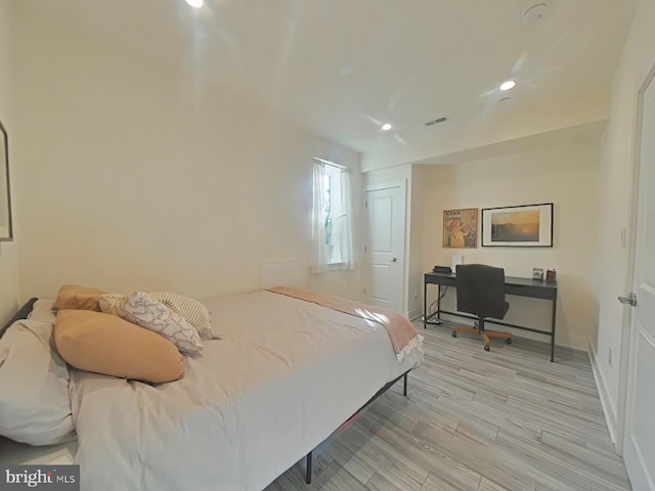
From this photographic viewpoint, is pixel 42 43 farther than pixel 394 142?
No

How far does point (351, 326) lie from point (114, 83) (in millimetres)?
2581

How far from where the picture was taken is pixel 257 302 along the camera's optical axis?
2312 mm

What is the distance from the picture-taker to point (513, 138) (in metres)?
2.77

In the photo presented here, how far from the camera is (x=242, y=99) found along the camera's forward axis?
2693 millimetres

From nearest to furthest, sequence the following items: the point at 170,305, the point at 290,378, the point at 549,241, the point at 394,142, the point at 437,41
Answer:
the point at 290,378
the point at 170,305
the point at 437,41
the point at 549,241
the point at 394,142

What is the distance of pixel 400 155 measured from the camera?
147 inches

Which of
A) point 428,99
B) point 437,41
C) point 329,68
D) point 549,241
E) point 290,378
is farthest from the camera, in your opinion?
point 549,241

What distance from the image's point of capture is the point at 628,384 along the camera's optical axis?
1398 mm

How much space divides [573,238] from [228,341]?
376 centimetres

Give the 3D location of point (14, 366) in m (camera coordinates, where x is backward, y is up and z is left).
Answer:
(-0.76, -0.36, 0.94)

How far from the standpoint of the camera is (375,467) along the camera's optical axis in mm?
1425

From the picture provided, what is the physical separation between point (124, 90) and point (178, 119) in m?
0.40

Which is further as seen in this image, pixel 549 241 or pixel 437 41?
pixel 549 241

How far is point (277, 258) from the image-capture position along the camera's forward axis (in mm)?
3107

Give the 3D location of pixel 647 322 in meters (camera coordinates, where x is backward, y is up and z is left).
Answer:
(-1.19, -0.36, -1.51)

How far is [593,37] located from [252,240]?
3.21 m

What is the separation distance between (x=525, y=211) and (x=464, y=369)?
7.02 feet

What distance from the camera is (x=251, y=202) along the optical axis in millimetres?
2848

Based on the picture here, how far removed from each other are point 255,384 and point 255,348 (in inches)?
12.8

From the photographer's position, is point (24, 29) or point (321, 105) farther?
point (321, 105)

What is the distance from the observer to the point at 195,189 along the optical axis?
2420mm

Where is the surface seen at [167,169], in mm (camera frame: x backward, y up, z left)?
(-2244, 677, 1422)
